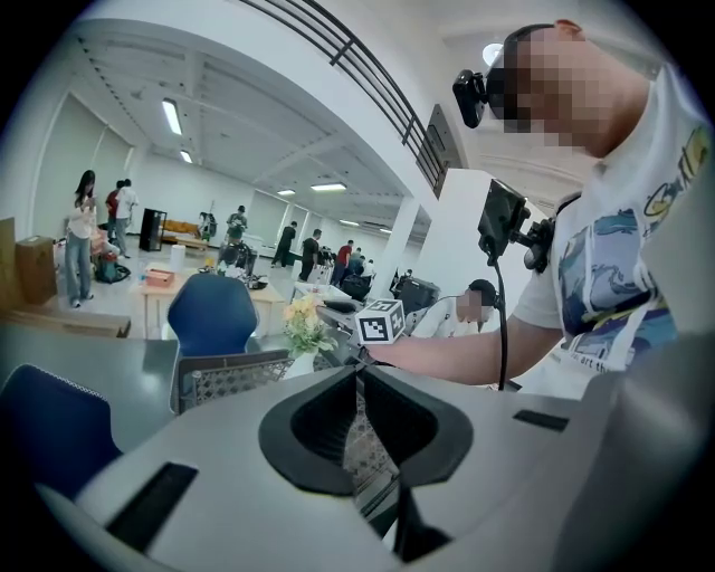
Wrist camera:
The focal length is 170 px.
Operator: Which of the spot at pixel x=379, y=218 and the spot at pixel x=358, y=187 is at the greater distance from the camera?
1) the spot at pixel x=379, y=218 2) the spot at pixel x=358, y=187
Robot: 1)
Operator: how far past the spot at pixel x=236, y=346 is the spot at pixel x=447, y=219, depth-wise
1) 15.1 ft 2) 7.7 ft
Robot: 2)
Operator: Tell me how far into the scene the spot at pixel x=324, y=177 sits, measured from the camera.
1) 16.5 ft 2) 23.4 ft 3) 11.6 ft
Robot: 3)
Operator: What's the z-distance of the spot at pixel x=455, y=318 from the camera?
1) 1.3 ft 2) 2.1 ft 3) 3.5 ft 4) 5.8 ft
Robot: 3)
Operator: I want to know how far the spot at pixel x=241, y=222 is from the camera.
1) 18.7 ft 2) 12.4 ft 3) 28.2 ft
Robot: 2)
